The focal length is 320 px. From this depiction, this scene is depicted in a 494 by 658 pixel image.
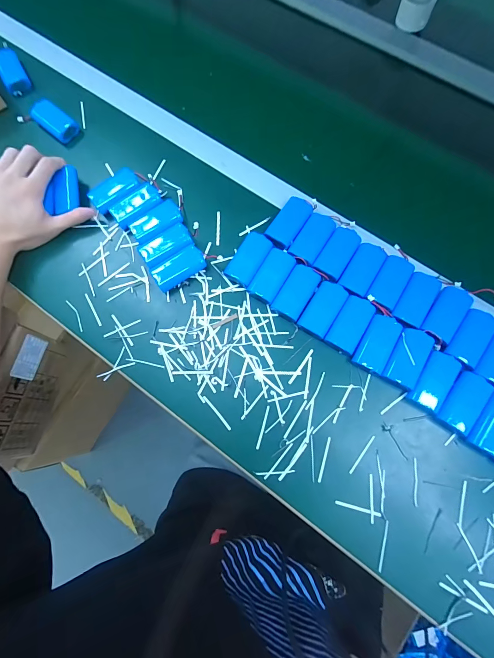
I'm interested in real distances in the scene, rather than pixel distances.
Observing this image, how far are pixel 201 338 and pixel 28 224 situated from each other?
0.262 metres

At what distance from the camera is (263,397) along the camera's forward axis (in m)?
0.384

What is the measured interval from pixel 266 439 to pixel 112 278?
28.6 cm

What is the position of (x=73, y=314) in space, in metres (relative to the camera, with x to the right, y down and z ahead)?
(-0.226, -0.020, 0.417)

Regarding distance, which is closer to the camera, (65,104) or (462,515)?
(462,515)

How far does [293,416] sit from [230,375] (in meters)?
0.090

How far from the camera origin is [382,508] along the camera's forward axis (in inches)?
13.78

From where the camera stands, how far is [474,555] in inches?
13.27

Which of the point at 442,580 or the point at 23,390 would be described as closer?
the point at 442,580

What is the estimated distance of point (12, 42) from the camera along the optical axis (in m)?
0.519

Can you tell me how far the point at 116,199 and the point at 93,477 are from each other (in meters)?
0.941

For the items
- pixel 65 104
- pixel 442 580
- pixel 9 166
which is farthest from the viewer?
pixel 65 104

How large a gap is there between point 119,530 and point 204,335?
874 millimetres

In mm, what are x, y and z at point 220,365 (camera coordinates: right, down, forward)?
(-33, 45, 394)

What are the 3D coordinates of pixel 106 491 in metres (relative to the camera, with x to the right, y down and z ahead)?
(-0.454, 0.527, 1.037)

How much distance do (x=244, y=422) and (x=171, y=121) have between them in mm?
447

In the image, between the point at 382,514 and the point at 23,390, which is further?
the point at 23,390

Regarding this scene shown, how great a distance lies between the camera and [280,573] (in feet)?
1.196

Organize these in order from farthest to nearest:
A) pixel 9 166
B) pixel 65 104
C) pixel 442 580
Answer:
pixel 65 104, pixel 9 166, pixel 442 580

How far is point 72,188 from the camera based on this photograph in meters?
0.435

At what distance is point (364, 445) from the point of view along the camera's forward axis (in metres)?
0.366

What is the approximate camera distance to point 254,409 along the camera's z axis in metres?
0.381

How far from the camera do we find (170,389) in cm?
39.2
